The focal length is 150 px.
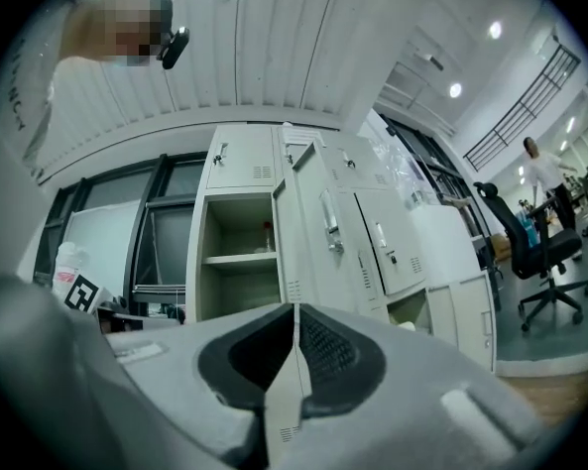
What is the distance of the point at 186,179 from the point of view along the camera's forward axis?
149.9cm

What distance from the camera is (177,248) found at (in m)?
1.203

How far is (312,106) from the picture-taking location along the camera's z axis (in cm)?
146.2

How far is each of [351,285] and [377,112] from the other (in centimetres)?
499.8

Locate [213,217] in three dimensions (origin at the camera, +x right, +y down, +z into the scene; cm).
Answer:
(-34.6, -7.3, 59.8)

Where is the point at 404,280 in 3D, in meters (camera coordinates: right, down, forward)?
(0.410, 0.173, 0.473)

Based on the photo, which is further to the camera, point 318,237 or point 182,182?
point 182,182

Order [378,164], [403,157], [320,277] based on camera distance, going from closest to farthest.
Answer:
[320,277] < [378,164] < [403,157]

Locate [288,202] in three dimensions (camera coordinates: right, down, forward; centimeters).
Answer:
(-1.9, -10.1, 46.2)

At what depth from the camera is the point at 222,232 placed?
0.800 m

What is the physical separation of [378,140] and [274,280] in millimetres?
2316

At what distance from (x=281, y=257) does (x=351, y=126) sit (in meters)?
1.895

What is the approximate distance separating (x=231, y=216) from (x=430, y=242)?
95.0 centimetres

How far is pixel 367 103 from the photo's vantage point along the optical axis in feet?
3.947

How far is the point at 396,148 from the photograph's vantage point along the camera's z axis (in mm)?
1009

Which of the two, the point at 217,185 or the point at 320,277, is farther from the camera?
the point at 217,185

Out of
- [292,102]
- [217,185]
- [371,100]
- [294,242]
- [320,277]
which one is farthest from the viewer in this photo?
[292,102]

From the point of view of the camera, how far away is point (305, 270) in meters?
0.342

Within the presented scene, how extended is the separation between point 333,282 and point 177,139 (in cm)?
202.4

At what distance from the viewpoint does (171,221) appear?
1.223 m

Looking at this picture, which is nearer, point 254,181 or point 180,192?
point 254,181

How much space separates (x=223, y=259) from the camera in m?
0.466

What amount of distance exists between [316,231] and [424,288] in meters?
0.580
